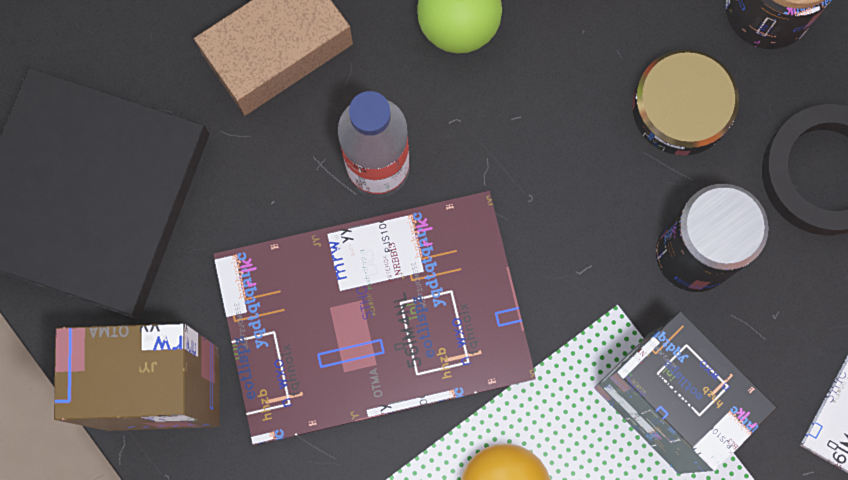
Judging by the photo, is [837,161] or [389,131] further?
[837,161]

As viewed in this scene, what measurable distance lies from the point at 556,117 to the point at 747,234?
21.8cm

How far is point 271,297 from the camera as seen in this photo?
1.11m

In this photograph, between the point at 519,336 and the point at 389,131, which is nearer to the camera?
the point at 389,131

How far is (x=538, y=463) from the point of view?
3.430ft

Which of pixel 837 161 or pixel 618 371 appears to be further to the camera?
pixel 837 161

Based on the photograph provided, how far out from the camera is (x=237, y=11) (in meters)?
1.12

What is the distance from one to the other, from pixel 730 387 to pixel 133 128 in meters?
0.53

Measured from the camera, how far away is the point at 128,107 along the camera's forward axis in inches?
44.18

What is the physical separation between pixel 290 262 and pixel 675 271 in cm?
31.5

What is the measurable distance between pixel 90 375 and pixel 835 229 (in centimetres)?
60.5

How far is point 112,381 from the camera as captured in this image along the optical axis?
946 millimetres

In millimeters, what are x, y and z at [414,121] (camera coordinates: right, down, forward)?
(-8, -101, 1150)

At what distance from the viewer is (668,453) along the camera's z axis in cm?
105.4

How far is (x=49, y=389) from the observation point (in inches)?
67.73

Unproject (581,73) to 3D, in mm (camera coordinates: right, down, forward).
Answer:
(136, -144, 1158)

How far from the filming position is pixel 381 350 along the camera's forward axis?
1102mm
